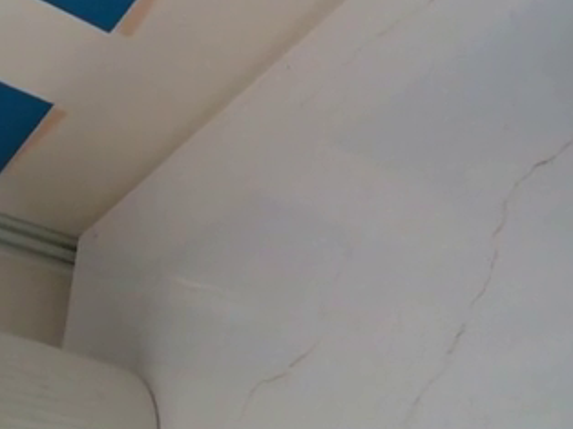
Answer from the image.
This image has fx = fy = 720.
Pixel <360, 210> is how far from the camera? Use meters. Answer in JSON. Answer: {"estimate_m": 0.480}
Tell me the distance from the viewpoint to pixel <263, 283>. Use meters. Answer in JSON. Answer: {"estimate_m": 0.544}
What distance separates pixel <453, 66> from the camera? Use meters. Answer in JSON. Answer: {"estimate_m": 0.453}
